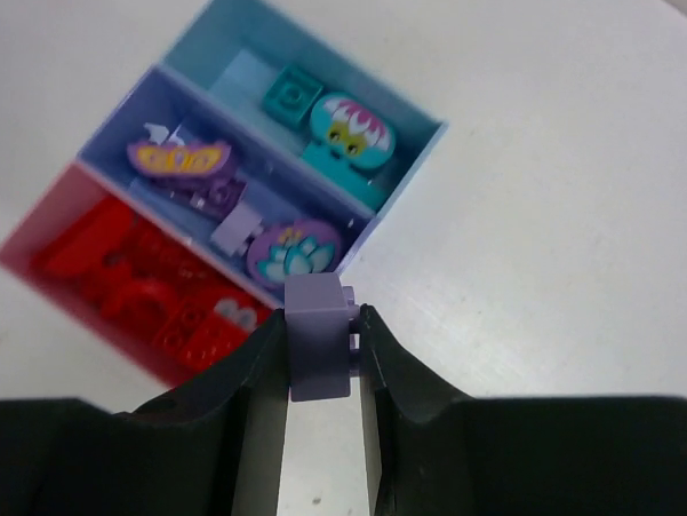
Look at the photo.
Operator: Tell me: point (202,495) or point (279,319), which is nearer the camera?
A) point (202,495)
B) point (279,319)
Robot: A) point (202,495)
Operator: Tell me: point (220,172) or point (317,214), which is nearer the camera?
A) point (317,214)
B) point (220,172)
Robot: B) point (220,172)
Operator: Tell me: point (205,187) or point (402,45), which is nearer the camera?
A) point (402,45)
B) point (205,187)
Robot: B) point (205,187)
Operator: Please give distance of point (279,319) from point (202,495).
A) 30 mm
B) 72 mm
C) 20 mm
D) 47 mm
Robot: B) 72 mm
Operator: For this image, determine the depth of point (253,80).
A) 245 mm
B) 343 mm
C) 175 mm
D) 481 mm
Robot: B) 343 mm
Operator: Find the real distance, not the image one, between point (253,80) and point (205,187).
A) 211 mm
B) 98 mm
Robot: B) 98 mm
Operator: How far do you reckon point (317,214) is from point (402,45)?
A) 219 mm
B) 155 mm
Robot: B) 155 mm
